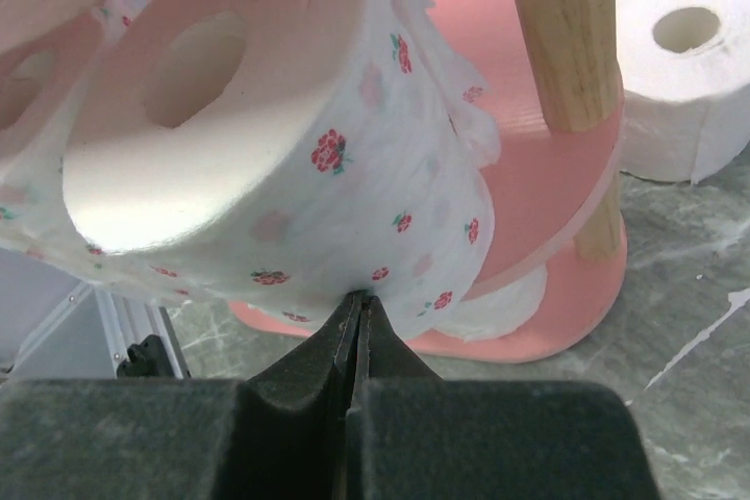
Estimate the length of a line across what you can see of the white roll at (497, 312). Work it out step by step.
True span ~ 7.6 cm
Opposite edges: (448, 335), (545, 290)
Span in the image = sqrt((545 - 448)**2 + (335 - 290)**2) = 107 px
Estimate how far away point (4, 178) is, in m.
0.15
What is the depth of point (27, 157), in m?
0.15
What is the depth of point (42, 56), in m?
0.17
